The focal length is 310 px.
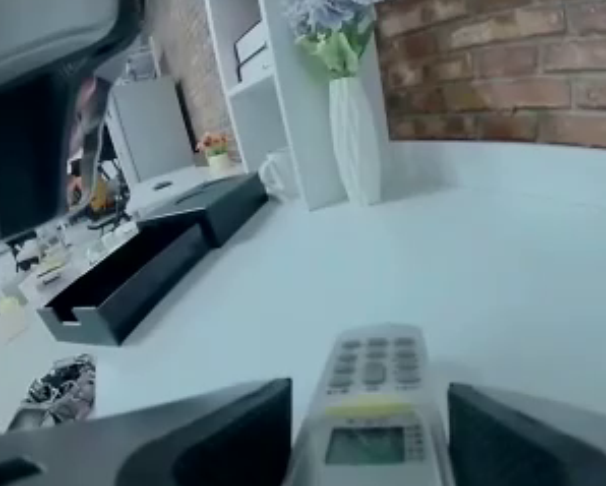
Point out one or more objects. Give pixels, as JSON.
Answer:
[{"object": "remote", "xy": [371, 421]}]

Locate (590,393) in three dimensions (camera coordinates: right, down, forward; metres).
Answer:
(0.169, 0.096, 0.125)

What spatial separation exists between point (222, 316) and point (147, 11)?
12.794 ft

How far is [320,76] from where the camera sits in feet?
1.577

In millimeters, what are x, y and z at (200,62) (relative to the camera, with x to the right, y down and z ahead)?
(-677, -1113, 1779)

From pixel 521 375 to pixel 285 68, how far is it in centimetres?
50.8

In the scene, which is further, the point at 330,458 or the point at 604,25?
the point at 604,25

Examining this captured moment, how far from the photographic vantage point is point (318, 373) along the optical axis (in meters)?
0.220

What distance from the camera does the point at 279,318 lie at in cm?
29.5

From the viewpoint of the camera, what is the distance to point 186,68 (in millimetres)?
2098

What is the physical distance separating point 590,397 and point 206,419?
20.7 cm

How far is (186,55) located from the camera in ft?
6.560

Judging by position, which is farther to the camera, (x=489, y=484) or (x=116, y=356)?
(x=116, y=356)

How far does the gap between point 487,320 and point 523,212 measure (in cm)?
23.1

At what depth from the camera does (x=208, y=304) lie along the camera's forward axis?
35.2cm

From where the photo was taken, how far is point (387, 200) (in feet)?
1.682

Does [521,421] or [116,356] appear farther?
[116,356]

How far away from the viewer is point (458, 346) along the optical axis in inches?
7.88
